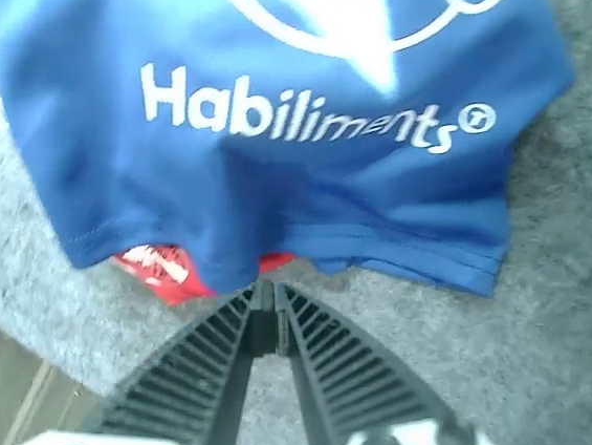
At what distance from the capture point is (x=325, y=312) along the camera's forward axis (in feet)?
0.38

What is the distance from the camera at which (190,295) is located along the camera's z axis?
246mm

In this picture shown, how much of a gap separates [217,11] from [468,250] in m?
0.15

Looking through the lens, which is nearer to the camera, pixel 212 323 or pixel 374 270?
pixel 212 323

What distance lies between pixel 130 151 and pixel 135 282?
0.322ft

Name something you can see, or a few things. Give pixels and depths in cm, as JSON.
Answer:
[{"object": "red shirt", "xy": [166, 271], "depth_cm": 24.1}]

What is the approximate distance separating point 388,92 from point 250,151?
56 millimetres

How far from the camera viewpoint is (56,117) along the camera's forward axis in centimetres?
19.9

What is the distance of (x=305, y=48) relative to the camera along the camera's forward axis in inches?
6.48

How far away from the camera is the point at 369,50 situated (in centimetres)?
16.9

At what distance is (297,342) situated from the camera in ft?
0.35

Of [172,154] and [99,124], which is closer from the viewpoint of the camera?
[172,154]

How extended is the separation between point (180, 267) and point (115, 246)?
1.27 inches

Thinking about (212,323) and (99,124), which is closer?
(212,323)

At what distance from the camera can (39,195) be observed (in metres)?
0.21

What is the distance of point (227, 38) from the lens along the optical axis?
0.526 ft

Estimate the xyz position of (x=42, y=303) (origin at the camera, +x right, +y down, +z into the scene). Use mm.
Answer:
(-150, 48, 284)

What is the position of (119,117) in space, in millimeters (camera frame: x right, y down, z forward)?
(-73, -43, 196)
